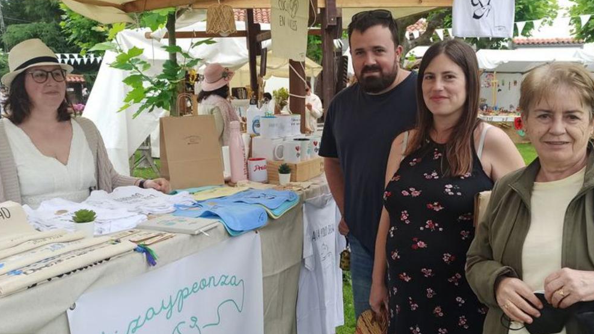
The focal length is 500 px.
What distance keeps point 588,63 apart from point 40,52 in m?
17.7

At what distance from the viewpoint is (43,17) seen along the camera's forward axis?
26.9 m

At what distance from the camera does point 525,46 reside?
23.9 meters

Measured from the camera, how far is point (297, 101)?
3730mm

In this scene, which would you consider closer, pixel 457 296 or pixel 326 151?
pixel 457 296

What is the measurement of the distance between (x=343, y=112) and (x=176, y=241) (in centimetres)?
99

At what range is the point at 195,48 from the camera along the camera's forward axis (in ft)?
29.6

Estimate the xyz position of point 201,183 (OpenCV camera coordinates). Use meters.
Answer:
(-0.50, 0.09, 2.66)

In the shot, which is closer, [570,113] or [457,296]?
[570,113]

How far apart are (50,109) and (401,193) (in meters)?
1.77

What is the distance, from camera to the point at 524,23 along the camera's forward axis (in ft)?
38.4

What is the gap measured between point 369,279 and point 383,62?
0.98 metres

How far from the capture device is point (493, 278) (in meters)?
1.40

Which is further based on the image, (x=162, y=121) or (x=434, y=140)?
(x=162, y=121)

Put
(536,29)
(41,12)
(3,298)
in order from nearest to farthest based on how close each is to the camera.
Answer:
(3,298) < (536,29) < (41,12)

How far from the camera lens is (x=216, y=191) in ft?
8.21

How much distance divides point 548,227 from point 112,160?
7.57 meters

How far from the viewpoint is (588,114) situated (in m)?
1.31

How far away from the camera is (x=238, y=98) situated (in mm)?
6729

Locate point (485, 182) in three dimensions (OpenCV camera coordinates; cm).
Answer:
(64, 5, 169)

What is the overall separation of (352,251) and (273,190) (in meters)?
0.50

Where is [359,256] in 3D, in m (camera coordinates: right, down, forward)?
(0.29, 0.42, 2.30)

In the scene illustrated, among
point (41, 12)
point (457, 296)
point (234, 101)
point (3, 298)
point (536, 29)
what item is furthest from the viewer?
point (41, 12)
